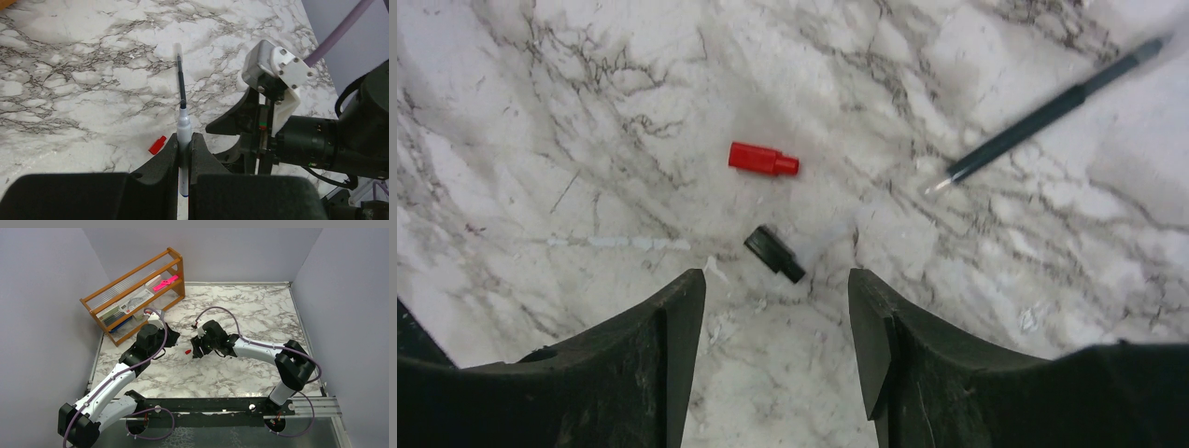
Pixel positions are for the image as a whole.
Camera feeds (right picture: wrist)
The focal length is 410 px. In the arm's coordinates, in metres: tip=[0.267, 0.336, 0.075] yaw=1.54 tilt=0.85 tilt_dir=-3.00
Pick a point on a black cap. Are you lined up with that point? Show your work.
Black cap: pixel (774, 253)
Where the gripper would land if it went straight down: (804, 257)
Offset right in the picture ≈ -0.014 m
Offset up in the picture ≈ 0.004 m
Picture right, in the arm's axes = (cos(yaw), sin(yaw)) = (cos(1.54), sin(1.54)) = (0.031, 1.000)
Picture up, in the arm's axes = (-sin(yaw), cos(yaw)) = (-1.000, 0.031)
Move = offset right × picture right + offset up × picture up = -0.014 × (0.031, 1.000) + 0.004 × (-1.000, 0.031) = (-0.004, -0.014) m
Target = tip + move = (0.267, 0.336) + (-0.004, -0.014) = (0.263, 0.322) m
Length of the move = √((-0.004)² + (-0.014)²) = 0.015 m
Lined up (within 0.02 m)? 0.015 < 0.02, so yes
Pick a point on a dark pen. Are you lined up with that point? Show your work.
Dark pen: pixel (1052, 112)
Where the gripper would land if it went straight down: (804, 257)
Offset right in the picture ≈ 0.113 m
Offset up in the picture ≈ 0.067 m
Picture right, in the arm's axes = (cos(yaw), sin(yaw)) = (cos(1.54), sin(1.54)) = (0.031, 1.000)
Picture up, in the arm's axes = (-sin(yaw), cos(yaw)) = (-1.000, 0.031)
Move = offset right × picture right + offset up × picture up = 0.113 × (0.031, 1.000) + 0.067 × (-1.000, 0.031) = (-0.063, 0.115) m
Target = tip + move = (0.267, 0.336) + (-0.063, 0.115) = (0.204, 0.451) m
Length of the move = √((-0.063)² + 0.115²) = 0.131 m
Lined up (within 0.02 m)? 0.131 ≥ 0.02, so no
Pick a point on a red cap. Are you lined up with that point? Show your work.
Red cap: pixel (763, 157)
Where the gripper would land if it went straight down: (804, 257)
Offset right in the picture ≈ -0.018 m
Offset up in the picture ≈ 0.049 m
Picture right, in the arm's axes = (cos(yaw), sin(yaw)) = (cos(1.54), sin(1.54)) = (0.031, 1.000)
Picture up, in the arm's axes = (-sin(yaw), cos(yaw)) = (-1.000, 0.031)
Move = offset right × picture right + offset up × picture up = -0.018 × (0.031, 1.000) + 0.049 × (-1.000, 0.031) = (-0.050, -0.016) m
Target = tip + move = (0.267, 0.336) + (-0.050, -0.016) = (0.217, 0.320) m
Length of the move = √((-0.050)² + (-0.016)²) = 0.052 m
Lined up (within 0.02 m)? 0.052 ≥ 0.02, so no
